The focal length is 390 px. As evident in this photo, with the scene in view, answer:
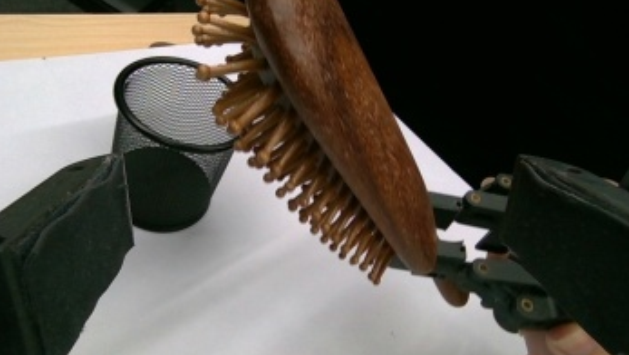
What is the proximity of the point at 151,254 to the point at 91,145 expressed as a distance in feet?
0.357

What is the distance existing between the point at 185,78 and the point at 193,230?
11.7cm

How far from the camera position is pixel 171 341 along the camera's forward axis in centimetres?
24.8

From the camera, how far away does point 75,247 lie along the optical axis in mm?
69

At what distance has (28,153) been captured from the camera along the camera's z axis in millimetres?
281

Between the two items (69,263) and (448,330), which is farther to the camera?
(448,330)

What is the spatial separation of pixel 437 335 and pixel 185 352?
22.0 centimetres

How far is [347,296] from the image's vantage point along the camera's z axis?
1.100 ft

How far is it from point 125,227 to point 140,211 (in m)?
0.209

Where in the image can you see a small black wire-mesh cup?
(169, 145)

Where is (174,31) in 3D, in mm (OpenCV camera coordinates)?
(-181, -189, 494)

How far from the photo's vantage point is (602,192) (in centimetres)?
7.5

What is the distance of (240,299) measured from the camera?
288mm

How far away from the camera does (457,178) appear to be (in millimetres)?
537

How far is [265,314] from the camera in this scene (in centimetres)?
29.1

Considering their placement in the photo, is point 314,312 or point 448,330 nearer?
point 314,312

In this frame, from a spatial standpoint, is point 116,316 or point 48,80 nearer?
point 116,316

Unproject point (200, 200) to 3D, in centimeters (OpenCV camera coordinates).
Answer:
(-8.5, 1.7, 28.9)
